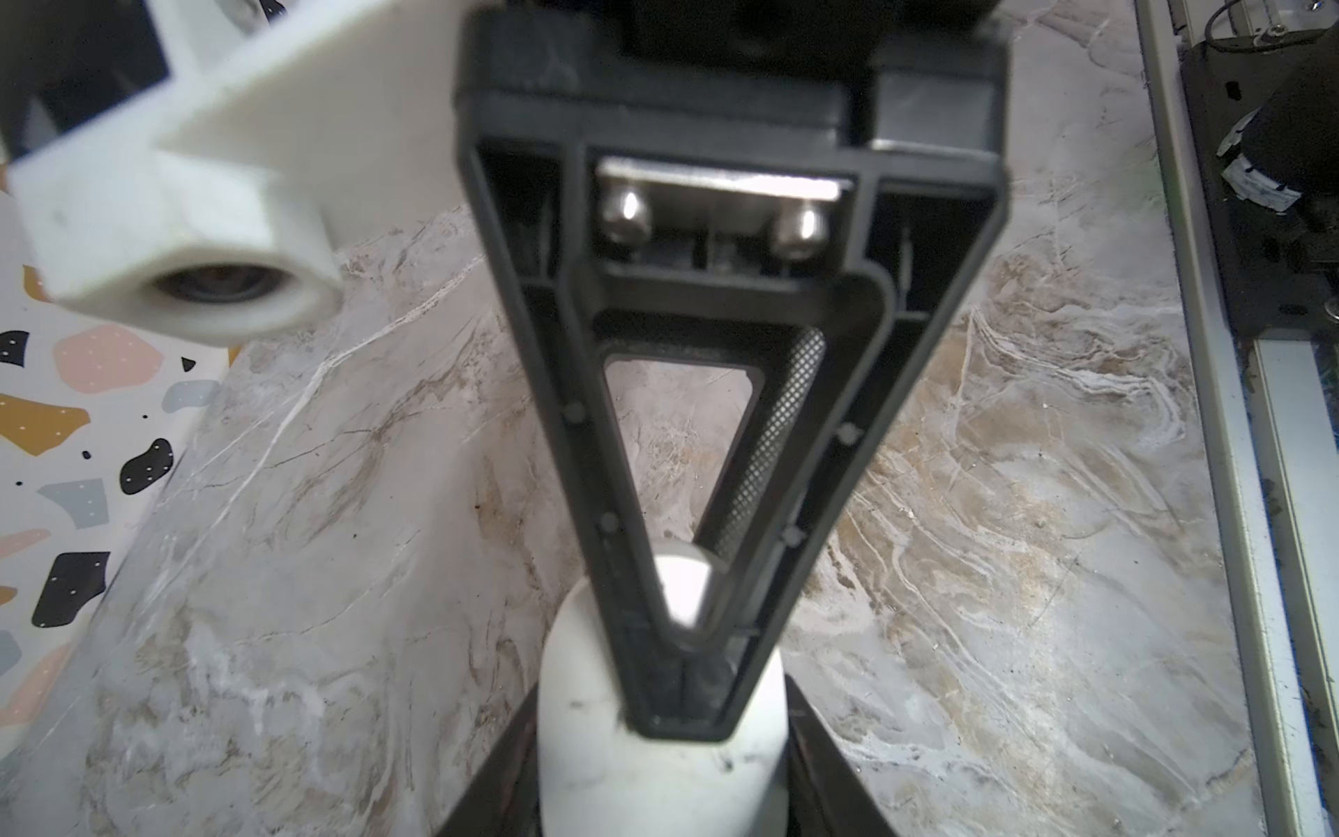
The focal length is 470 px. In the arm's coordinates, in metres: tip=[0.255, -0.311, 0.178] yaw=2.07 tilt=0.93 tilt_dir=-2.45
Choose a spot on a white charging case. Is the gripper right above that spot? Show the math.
White charging case: at (594, 768)
Where the gripper would land: (656, 713)
Offset right in the picture: about -0.004 m
Offset up in the picture: about -0.006 m
Picture right, in the arm's axes = (cos(yaw), sin(yaw)) = (cos(2.07), sin(2.07)) = (-0.479, 0.878)
Picture up, in the arm's axes = (-sin(yaw), cos(yaw)) = (-0.878, -0.479)
Move = offset right * picture right + offset up * picture up = -0.004 * (-0.479, 0.878) + (-0.006) * (-0.878, -0.479) = (0.007, -0.001) m
Target = tip + move = (0.255, -0.311) + (0.007, -0.001) = (0.262, -0.312) m
Distance to move = sqrt(0.007^2 + (-0.001)^2) = 0.007 m
Lined up (within 0.02 m)? 0.007 < 0.02, so yes
